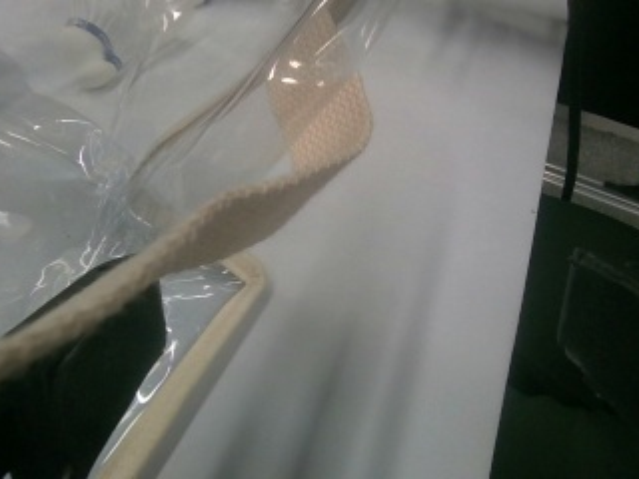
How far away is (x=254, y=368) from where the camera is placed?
0.540 feet

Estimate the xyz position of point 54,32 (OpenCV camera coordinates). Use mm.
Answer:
(-173, -135, 281)

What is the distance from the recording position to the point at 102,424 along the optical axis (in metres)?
0.073

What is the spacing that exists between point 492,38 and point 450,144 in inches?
6.14

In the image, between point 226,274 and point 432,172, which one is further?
point 432,172

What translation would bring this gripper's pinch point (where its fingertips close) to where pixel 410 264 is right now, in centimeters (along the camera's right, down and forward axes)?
(3.4, 0.4, 9.1)

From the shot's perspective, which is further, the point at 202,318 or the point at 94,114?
the point at 94,114

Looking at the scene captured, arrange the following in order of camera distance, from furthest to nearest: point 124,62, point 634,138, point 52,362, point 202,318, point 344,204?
point 634,138, point 124,62, point 344,204, point 202,318, point 52,362

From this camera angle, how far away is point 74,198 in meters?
0.201

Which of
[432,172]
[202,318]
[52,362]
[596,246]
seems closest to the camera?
[52,362]

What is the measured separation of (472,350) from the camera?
18.2cm

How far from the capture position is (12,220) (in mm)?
189

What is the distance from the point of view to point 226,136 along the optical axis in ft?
0.794

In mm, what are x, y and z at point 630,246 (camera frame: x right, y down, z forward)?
(268, 6, 371)

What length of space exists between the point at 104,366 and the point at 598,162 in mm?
1549

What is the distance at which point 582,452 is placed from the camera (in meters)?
0.267

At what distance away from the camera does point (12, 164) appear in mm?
208

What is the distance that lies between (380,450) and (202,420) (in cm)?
6.4

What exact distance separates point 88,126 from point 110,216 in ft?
0.220

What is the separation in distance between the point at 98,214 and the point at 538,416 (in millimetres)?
292

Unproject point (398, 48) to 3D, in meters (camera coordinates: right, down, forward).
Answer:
(0.060, -0.145, 0.328)

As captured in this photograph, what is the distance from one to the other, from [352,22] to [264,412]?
30.2 centimetres

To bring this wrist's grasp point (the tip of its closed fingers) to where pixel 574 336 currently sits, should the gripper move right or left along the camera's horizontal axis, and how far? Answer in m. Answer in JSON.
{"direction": "right", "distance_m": 0.039}

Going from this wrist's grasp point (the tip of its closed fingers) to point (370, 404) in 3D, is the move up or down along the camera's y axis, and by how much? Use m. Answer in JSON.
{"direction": "down", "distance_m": 0.055}

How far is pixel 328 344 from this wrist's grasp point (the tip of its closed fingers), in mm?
71

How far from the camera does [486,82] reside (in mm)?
312

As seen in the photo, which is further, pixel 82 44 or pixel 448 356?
pixel 82 44
